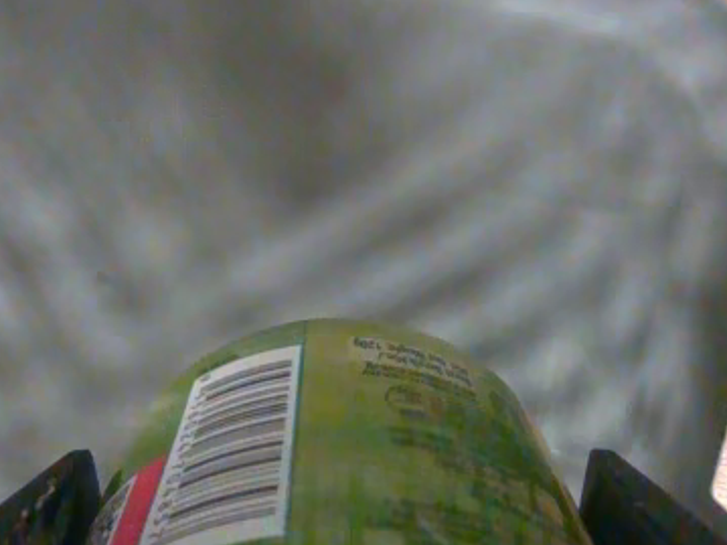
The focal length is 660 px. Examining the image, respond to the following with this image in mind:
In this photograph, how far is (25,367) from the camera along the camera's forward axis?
0.209 m

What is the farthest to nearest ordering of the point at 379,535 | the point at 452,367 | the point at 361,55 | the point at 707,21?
the point at 361,55, the point at 707,21, the point at 452,367, the point at 379,535

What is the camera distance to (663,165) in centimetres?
18.2

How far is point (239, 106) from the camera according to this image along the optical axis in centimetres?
19.5

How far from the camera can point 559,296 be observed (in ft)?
0.627

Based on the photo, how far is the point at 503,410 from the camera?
0.085 metres

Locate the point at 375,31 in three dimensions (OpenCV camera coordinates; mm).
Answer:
(4, -70, 189)

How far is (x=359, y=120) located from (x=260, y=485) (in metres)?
0.143

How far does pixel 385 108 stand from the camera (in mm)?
191

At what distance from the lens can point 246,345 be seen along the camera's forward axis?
92 mm

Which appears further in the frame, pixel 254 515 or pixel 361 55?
pixel 361 55

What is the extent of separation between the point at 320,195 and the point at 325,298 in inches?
1.22

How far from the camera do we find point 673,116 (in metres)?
0.180

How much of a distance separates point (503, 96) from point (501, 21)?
0.021 meters

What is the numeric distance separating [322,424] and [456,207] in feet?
0.424

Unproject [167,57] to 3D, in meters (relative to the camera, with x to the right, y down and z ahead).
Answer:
(-0.059, -0.065, 0.195)

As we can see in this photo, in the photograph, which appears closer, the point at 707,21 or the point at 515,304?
the point at 707,21

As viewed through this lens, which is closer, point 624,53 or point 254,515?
point 254,515

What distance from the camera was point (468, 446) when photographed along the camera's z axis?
0.241ft

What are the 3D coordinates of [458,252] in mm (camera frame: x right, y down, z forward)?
(28, -6, 193)

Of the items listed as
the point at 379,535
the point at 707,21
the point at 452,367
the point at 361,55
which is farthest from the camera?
the point at 361,55

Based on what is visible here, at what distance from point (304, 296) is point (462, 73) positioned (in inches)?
3.16

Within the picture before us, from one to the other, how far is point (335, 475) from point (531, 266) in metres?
0.138
